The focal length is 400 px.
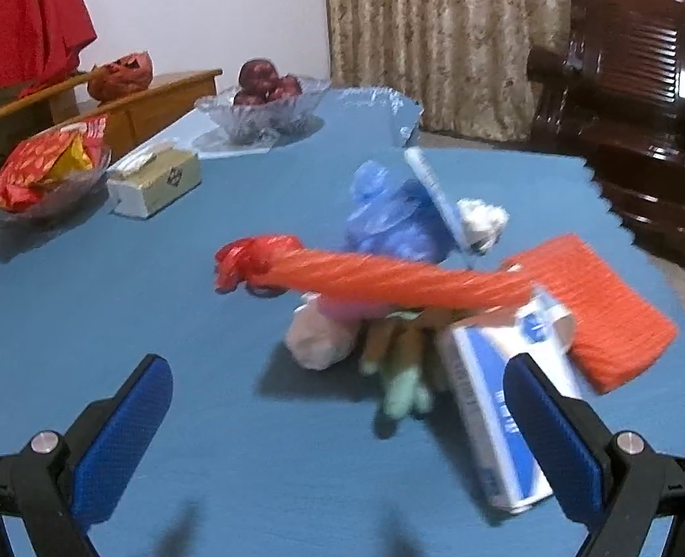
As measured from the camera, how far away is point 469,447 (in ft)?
0.706

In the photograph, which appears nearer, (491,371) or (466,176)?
(491,371)

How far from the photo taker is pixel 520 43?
1731mm

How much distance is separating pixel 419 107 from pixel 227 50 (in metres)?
1.280

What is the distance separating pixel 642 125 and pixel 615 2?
590 millimetres

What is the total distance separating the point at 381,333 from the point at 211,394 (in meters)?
0.125

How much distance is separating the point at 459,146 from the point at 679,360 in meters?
2.031

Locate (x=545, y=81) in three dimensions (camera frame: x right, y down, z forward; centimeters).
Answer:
(70.2, -66.2, 114.1)

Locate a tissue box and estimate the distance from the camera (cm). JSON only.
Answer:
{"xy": [153, 182], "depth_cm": 48.1}

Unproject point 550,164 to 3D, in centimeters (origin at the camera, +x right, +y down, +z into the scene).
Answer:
(30.1, -15.9, 50.9)

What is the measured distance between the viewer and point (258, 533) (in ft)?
0.598

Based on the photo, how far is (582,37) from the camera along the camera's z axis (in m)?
1.333

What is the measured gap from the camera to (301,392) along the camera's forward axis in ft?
0.859

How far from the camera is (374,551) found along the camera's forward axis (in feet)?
0.561

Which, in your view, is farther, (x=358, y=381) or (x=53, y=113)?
(x=53, y=113)

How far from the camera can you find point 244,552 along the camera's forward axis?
17.2 cm

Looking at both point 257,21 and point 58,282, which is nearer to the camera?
point 58,282

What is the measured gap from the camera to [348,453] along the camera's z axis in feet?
0.728
